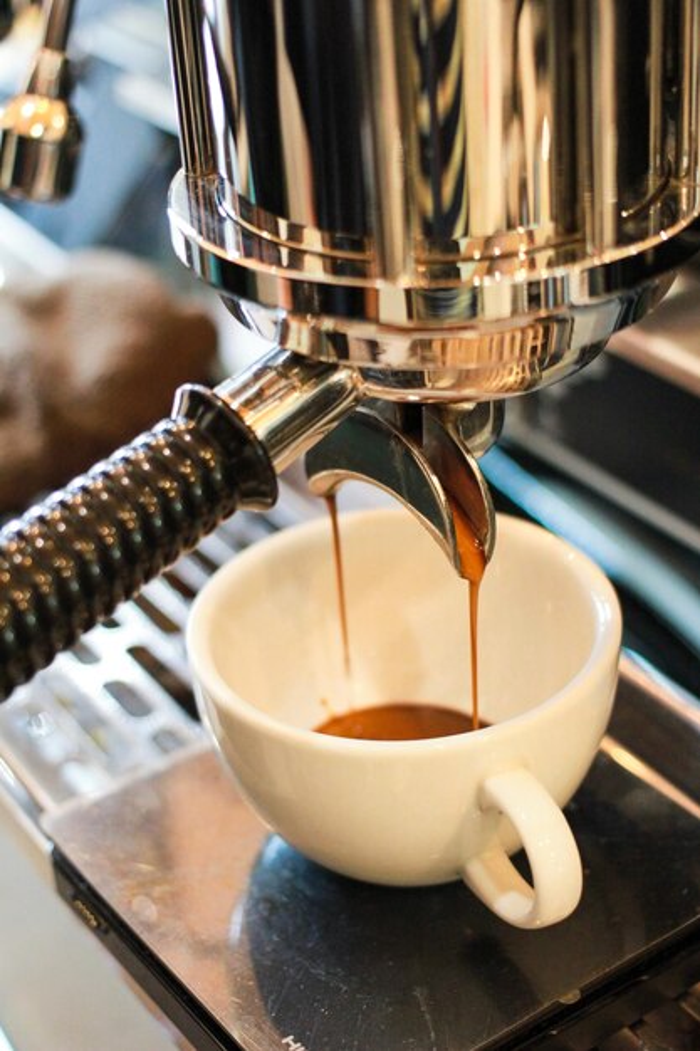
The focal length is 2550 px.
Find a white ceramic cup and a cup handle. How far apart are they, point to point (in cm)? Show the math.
White ceramic cup: pixel (417, 664), depth ≈ 60.5 cm
Cup handle: pixel (539, 855), depth ≈ 50.6 cm
Offset in the image plane ≈ 3.9 cm
Depth offset = 60.5 − 50.6 = 9.9 cm
Straight-line distance = √(offset in the image plane² + depth offset²) = √(3.9² + 9.9²) = 10.6 cm
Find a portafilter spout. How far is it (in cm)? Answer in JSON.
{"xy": [418, 467], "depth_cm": 49.7}
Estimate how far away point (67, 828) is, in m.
0.581
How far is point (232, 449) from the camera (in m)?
0.486
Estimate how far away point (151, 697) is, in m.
0.631
